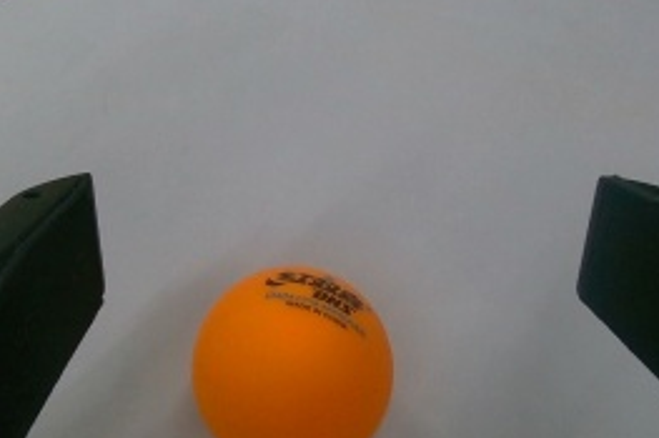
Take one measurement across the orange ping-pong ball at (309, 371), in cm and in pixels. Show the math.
Actual span ≈ 3.8 cm
Opposite edges: (194, 371), (392, 371)
Apparent span = 392 - 194 = 198 px
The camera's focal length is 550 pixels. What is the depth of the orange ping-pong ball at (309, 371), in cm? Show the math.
Depth = focal length * actual span / apparent span = 550 * 3.8 / 198 = 10.6 cm
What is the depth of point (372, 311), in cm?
10.6
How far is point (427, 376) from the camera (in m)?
0.132
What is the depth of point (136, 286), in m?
0.138
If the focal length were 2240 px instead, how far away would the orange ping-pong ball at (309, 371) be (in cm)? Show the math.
Depth = focal length * actual span / apparent span = 2240 * 3.8 / 198 = 43.0 cm
